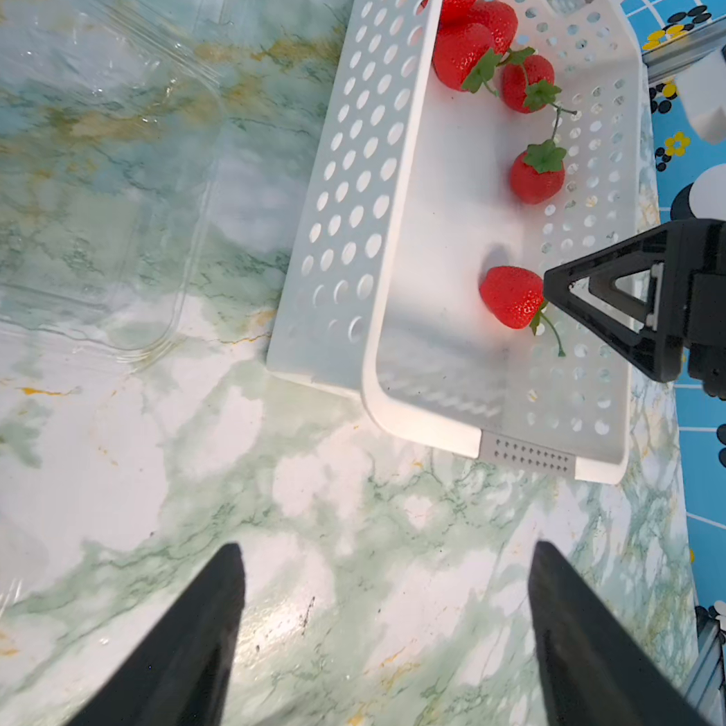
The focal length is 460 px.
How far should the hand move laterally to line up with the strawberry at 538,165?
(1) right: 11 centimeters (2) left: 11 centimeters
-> 1
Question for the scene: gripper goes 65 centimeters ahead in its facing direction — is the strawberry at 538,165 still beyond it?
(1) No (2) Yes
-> 1
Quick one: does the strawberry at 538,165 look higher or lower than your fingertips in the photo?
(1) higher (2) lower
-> 1
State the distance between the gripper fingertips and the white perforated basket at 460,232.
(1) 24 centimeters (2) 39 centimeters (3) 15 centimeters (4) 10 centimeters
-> 1
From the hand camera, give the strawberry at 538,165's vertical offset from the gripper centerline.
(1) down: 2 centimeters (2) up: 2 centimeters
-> 2
